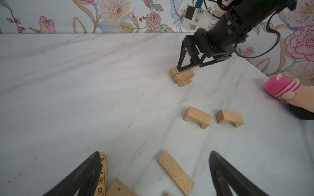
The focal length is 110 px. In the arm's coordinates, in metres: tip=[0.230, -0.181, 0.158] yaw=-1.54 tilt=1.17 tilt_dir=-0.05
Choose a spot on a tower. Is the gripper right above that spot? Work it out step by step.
Tower: pixel (182, 77)
Where the gripper would land: (140, 177)
Error right in the picture ≈ 0.116 m
Error up in the picture ≈ 0.248 m
Picture right, in the arm's axes = (cos(yaw), sin(yaw)) = (cos(-1.54), sin(-1.54)) = (0.031, -1.000)
Picture up, in the arm's axes = (-sin(yaw), cos(yaw)) = (1.000, 0.031)
Move = error right · picture right + error up · picture up = 0.116 · (0.031, -1.000) + 0.248 · (1.000, 0.031) = (0.252, -0.108) m
Target = tip + move = (0.230, -0.181) + (0.252, -0.108) = (0.482, -0.289) m
Distance to move = √(0.252² + (-0.108)²) = 0.274 m
Lined up (within 0.02 m)? 0.274 ≥ 0.02, so no
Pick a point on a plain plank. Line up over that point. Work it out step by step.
Plain plank: pixel (176, 175)
Where the gripper would land: (140, 177)
Error right in the picture ≈ 0.066 m
Error up in the picture ≈ 0.003 m
Picture right, in the arm's axes = (cos(yaw), sin(yaw)) = (cos(-1.54), sin(-1.54)) = (0.031, -1.000)
Picture up, in the arm's axes = (-sin(yaw), cos(yaw)) = (1.000, 0.031)
Move = error right · picture right + error up · picture up = 0.066 · (0.031, -1.000) + 0.003 · (1.000, 0.031) = (0.005, -0.066) m
Target = tip + move = (0.230, -0.181) + (0.005, -0.066) = (0.235, -0.247) m
Distance to move = √(0.005² + (-0.066)²) = 0.066 m
Lined up to begin with (within 0.02 m)? 0.066 ≥ 0.02, so no
